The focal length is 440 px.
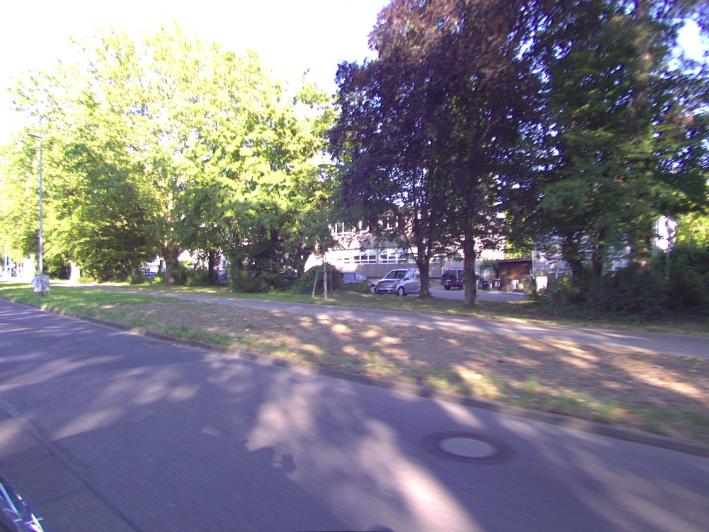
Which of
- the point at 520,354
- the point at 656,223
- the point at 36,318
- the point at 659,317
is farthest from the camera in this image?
the point at 36,318

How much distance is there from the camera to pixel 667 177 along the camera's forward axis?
15.6 meters

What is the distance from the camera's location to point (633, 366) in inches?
323

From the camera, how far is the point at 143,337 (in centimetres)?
1148

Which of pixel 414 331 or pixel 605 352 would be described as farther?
pixel 414 331

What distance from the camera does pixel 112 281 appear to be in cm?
5665

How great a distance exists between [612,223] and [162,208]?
91.1 feet

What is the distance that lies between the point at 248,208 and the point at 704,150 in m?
22.4

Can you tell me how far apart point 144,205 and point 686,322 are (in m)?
31.4

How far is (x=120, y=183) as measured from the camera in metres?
25.3

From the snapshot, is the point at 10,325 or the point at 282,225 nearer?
the point at 10,325

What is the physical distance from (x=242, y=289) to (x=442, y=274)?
13463 mm

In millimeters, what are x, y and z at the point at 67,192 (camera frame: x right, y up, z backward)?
(-18548, 4615, -28198)

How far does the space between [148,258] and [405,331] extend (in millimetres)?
43954

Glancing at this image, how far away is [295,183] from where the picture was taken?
3072cm

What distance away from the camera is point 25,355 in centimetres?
955

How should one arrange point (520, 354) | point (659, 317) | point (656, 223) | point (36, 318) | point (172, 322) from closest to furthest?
point (520, 354), point (656, 223), point (659, 317), point (172, 322), point (36, 318)

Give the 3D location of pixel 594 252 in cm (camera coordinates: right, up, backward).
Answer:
(768, 41, -1429)

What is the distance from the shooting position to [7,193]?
51.3 meters

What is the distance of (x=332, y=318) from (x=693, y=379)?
11952mm

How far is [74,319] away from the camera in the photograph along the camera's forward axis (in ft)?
51.5

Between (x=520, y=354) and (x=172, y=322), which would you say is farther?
(x=172, y=322)

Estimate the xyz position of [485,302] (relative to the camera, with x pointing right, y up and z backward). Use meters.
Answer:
(9.96, -2.71, -33.72)
